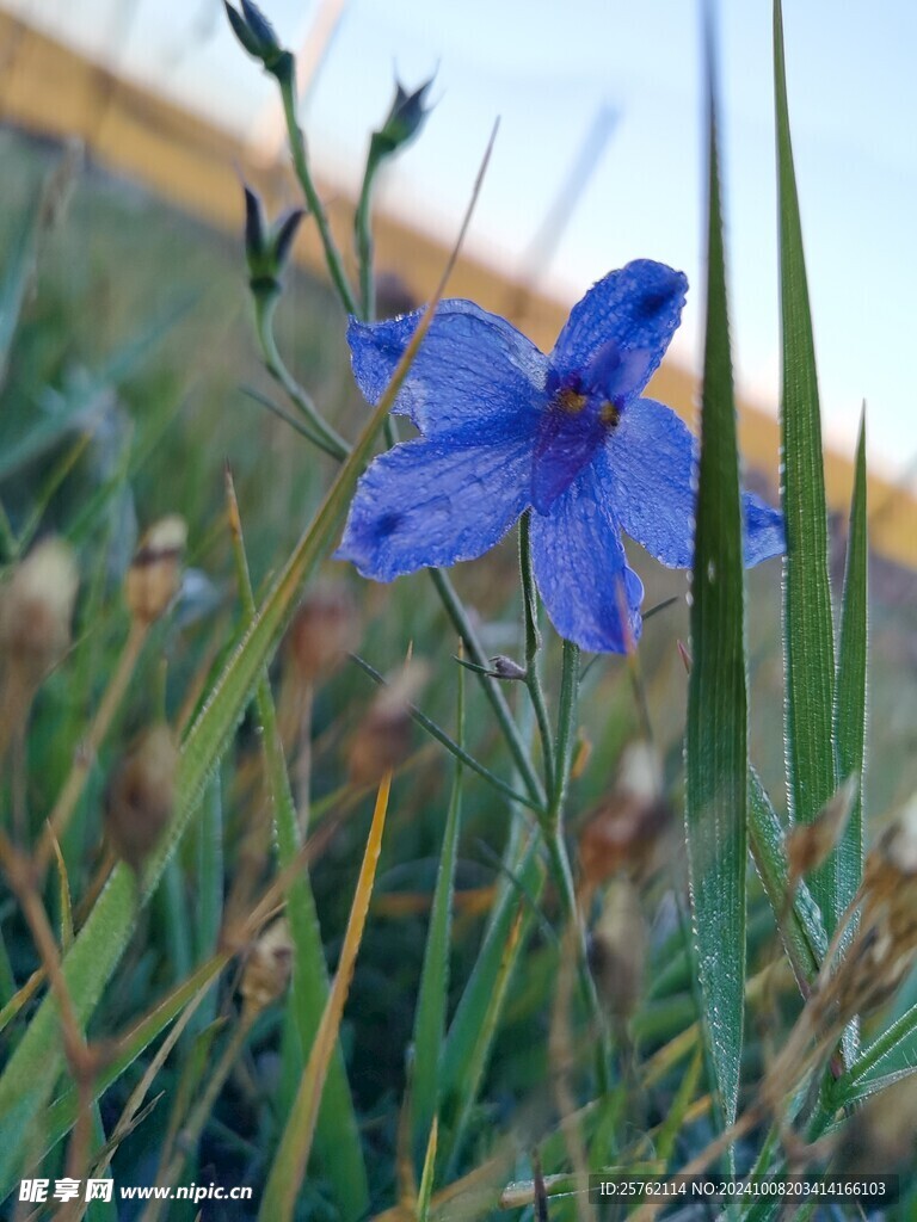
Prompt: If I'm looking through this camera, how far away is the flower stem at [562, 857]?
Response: 13.8 centimeters

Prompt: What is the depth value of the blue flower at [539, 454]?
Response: 13.7 centimeters

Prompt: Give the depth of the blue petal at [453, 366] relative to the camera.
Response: 13.4 centimeters

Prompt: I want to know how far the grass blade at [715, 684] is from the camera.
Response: 12.0 centimeters

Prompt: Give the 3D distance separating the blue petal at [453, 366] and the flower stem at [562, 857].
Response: 4.6 centimeters

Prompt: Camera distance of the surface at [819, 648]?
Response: 13.7 centimeters

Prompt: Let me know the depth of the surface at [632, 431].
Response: 14.0 centimeters

